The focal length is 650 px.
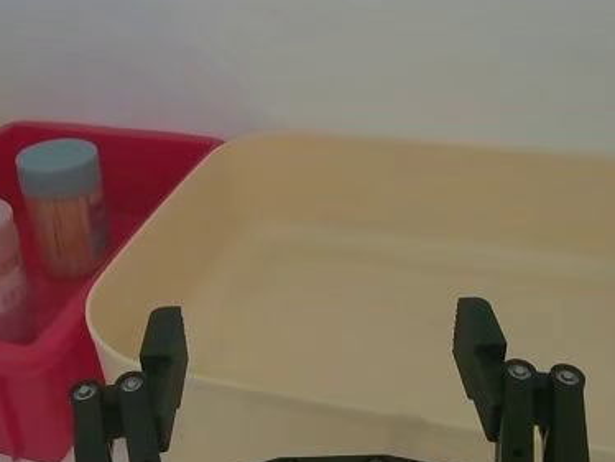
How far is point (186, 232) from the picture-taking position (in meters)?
0.37

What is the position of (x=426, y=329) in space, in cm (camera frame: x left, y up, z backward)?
(-6.9, -5.6, -38.1)

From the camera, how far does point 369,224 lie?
45.5 centimetres

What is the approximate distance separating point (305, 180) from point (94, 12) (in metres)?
0.19

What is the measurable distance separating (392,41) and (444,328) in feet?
0.59

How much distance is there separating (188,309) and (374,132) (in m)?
0.17

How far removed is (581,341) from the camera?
36.9 centimetres

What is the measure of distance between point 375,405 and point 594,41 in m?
0.24

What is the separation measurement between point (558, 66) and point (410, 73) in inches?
3.54

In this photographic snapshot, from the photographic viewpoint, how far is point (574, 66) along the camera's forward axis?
1.271ft

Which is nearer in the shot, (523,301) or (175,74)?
(523,301)

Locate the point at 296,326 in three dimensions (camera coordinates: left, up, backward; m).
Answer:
(0.006, -0.055, -0.383)

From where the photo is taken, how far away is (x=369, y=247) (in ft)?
1.48

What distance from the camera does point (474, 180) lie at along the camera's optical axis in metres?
0.43

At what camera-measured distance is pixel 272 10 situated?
41.6 cm

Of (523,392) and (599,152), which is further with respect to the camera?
(599,152)

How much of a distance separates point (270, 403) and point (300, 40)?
0.28m

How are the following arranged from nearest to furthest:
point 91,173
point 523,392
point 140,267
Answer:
1. point 523,392
2. point 140,267
3. point 91,173

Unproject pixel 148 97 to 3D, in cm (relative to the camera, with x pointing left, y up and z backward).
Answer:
(11.8, 9.9, -47.2)

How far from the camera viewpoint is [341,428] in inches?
8.08

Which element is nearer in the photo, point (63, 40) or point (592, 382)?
point (592, 382)

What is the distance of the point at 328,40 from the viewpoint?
0.42 meters

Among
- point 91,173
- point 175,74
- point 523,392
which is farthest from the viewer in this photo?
point 175,74
